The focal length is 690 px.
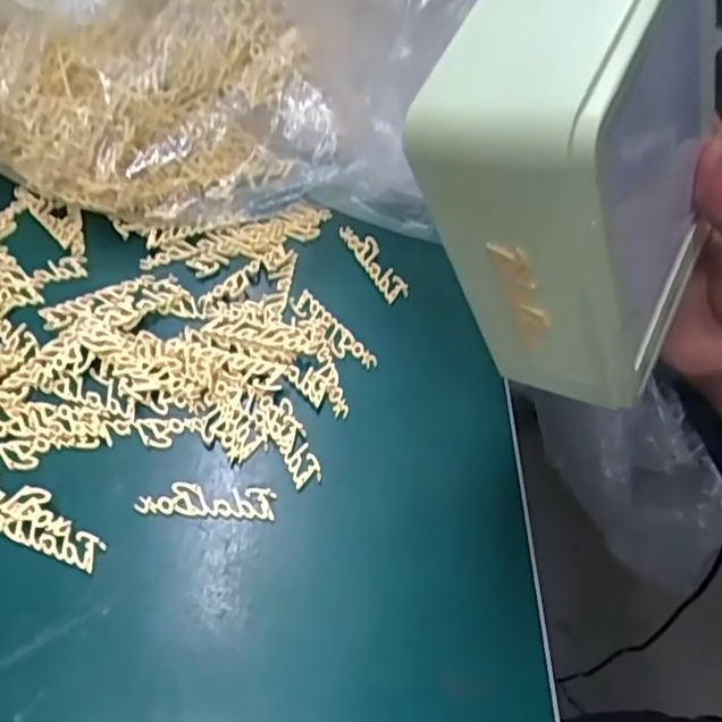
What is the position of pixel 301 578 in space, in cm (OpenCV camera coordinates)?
(-2.3, 8.5, 27.1)

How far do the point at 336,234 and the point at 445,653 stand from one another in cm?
21.7

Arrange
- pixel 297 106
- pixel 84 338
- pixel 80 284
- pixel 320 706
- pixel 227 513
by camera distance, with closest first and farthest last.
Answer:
pixel 320 706 < pixel 227 513 < pixel 84 338 < pixel 80 284 < pixel 297 106

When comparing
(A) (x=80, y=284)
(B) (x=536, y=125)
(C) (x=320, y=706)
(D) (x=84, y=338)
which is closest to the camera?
(B) (x=536, y=125)

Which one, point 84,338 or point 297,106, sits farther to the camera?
point 297,106

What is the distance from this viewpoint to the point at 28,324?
0.33m

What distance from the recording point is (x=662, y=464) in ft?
1.61

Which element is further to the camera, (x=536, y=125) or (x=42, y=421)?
(x=42, y=421)

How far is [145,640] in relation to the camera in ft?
0.83

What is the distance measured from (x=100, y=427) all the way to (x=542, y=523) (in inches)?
28.28

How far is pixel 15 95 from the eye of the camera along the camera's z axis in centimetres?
34.8

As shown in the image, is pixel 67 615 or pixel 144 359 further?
pixel 144 359

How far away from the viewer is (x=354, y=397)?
31.7 cm

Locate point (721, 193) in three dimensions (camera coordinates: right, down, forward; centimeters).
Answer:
(13.4, -6.2, 25.6)

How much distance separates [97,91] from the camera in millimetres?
349

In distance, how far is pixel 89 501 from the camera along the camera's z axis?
0.28 metres

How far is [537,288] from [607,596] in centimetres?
86.0

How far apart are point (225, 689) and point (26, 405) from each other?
0.486ft

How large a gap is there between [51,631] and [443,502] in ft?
0.52

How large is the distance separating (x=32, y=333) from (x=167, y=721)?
0.18 meters

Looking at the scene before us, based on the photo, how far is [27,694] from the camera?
242 millimetres

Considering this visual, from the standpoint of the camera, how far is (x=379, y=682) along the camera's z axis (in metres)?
0.25

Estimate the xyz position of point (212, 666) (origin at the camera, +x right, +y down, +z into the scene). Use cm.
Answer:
(-5.4, 11.1, 25.0)
